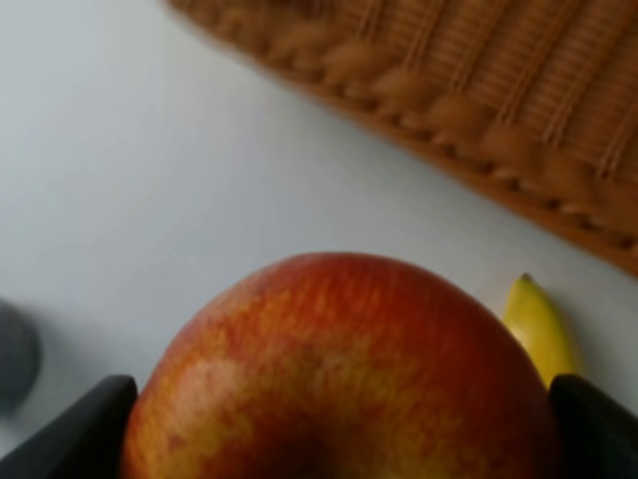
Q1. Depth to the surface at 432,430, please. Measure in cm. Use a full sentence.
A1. Judging by eye, the surface at 432,430 is 9.0 cm from the camera.

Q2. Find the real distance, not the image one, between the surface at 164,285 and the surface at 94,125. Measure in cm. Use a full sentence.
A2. The distance from the surface at 164,285 to the surface at 94,125 is 9.1 cm.

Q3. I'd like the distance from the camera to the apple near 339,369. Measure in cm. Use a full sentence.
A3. In this image, the depth of the apple near 339,369 is roughly 9.1 cm.

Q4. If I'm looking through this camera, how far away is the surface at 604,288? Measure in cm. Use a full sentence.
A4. The image puts the surface at 604,288 at a depth of 28.2 cm.

